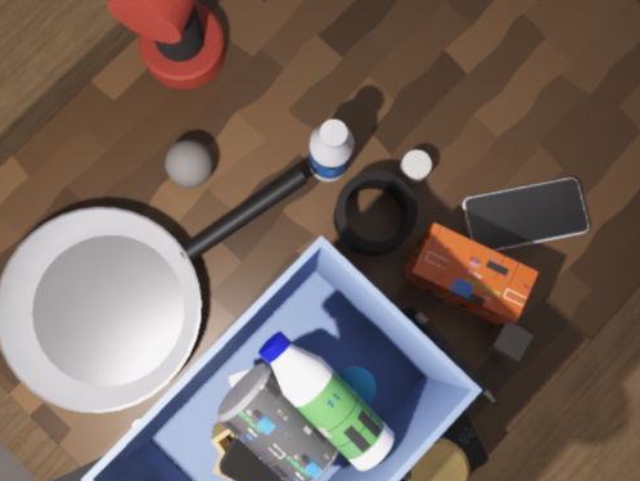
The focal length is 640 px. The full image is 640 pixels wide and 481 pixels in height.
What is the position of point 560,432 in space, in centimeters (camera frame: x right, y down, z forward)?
(53.6, 42.7, 141.1)

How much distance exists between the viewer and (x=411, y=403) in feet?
2.36

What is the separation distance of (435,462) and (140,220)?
432 mm

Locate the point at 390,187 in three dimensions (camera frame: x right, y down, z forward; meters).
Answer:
(0.086, -0.065, 0.789)

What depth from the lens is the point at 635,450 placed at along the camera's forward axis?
4.627ft

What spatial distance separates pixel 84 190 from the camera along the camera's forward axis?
80.6cm

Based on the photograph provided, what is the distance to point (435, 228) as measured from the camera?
734mm

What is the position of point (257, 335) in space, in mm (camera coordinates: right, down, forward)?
(-77, 116, 782)

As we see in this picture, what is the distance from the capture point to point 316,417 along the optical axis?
1.917ft

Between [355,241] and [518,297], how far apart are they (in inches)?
7.77

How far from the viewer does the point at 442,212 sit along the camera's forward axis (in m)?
0.82

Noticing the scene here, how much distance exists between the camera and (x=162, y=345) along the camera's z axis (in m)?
0.78

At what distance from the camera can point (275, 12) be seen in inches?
33.51

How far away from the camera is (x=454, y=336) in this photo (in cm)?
79.4

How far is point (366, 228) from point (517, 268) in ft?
0.62

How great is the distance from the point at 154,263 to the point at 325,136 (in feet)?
0.88
